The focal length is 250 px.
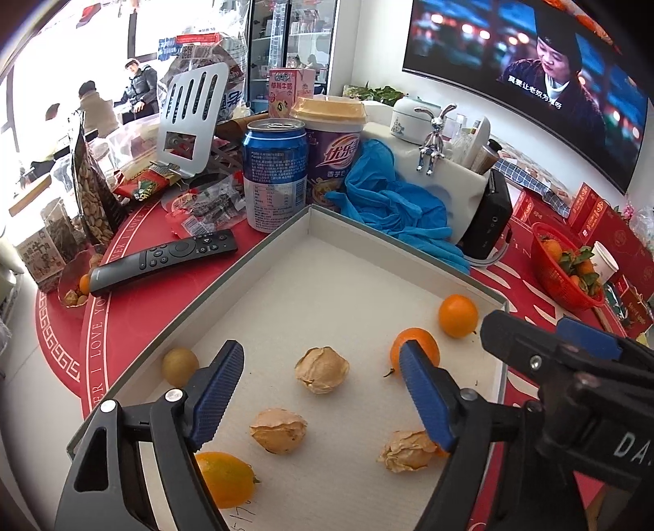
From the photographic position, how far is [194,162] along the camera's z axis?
9.03 inches

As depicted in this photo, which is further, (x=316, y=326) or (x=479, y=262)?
(x=479, y=262)

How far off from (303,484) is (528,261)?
0.402 m

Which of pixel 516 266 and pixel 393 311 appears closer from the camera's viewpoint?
pixel 393 311

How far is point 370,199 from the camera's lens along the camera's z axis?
0.248 meters

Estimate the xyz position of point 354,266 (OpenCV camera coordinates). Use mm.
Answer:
(32, -12, 230)

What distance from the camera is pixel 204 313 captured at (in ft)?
0.522

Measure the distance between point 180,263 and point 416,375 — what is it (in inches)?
8.13

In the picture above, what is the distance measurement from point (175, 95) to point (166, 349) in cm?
31.6

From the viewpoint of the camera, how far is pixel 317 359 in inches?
5.49

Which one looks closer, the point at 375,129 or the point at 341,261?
the point at 341,261

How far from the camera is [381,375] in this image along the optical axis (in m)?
0.161

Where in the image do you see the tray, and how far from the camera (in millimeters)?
(285, 294), 201 millimeters

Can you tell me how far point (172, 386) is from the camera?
13.7 cm

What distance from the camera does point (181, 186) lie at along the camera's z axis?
1.016 feet

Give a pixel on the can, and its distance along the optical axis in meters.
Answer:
[274,175], 0.205 meters

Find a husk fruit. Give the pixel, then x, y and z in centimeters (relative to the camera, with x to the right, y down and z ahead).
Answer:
(322,369), at (0.1, 5.1, 13.6)

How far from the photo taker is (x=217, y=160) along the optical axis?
280 millimetres

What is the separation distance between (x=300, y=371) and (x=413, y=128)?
25.1 cm

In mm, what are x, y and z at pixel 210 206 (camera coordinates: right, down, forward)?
(-123, -81, 254)
